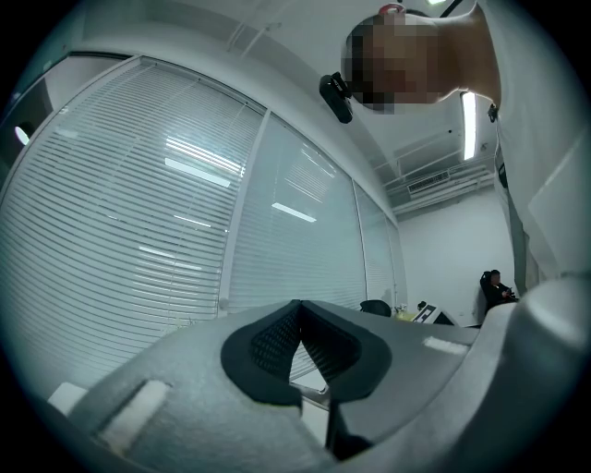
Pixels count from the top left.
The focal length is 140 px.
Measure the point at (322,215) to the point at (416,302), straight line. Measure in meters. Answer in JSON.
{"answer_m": 2.842}
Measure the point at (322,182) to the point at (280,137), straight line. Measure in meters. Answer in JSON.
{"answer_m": 0.452}
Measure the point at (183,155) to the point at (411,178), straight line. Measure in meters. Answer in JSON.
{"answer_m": 3.643}
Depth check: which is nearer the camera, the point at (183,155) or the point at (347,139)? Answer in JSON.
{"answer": "point at (183,155)"}
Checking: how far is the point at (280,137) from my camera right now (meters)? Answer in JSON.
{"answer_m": 0.839}
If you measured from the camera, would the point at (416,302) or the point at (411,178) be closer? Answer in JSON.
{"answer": "point at (416,302)"}
